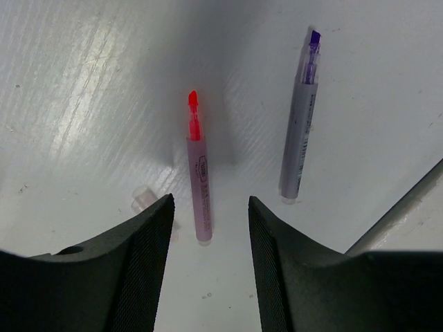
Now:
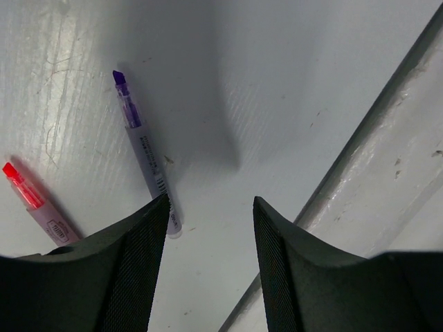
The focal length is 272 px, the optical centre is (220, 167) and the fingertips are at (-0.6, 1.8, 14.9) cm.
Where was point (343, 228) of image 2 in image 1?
[422, 234]
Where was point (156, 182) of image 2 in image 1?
[303, 142]
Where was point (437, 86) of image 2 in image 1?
out of view
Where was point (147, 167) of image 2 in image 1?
[304, 124]
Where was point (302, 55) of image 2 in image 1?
out of view
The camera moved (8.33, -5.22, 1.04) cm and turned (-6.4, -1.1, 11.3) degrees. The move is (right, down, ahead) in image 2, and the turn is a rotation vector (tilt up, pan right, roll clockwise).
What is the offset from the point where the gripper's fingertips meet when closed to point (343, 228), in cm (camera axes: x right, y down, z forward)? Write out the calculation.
Match in image 1: (422, 234)
Lens distortion: small
Without the rotation = (422, 234) rotated by (6.4, 1.1, -11.3) degrees = (434, 162)
Parallax in x = 434 − 343 = 91 px
Pixels from centre = 434 − 220 = 214 px
Depth = (focal length × move right − pixels from centre × move ahead) / parallax = (272 × 8.33 − 214 × 1.04) / 91 = (2265.76 − 222.56) / 91 = 2043.2 / 91 = 22.5 cm
Right of the camera = (x − centre x) × depth / focal length = (343 − 220) × 22.5 / 272 = 10.2 cm
Down from the camera = (y − centre y) × depth / focal length = (228 − 167) × 22.5 / 272 = 5.0 cm
From the fingertips = (right, down, depth) − fingertips = (10.2, 5.0, 22.5) − (-0.6, 1.8, 14.9) = (10.8, 3.2, 7.6) cm
Between the fingers? no
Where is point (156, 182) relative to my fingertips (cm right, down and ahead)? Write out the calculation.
Match in image 1: (303, 142)
Lens distortion: small
Without the rotation = (303, 142) rotated by (6.4, 1.1, -11.3) degrees = (301, 94)
Parallax in x = 301 − 156 = 145 px
Pixels from centre = 301 − 220 = 81 px
Depth = (focal length × move right − pixels from centre × move ahead) / parallax = (272 × 8.33 − 81 × 1.04) / 145 = (2265.76 − 84.24) / 145 = 2181.52 / 145 = 15.0 cm
Right of the camera = (x − centre x) × depth / focal length = (156 − 220) × 15.0 / 272 = -3.5 cm
Down from the camera = (y − centre y) × depth / focal length = (182 − 167) × 15.0 / 272 = 0.8 cm
From the fingertips = (right, down, depth) − fingertips = (-3.5, 0.8, 15.0) − (-0.6, 1.8, 14.9) = (-2.9, -1.0, 0.1) cm
Between the fingers? maybe
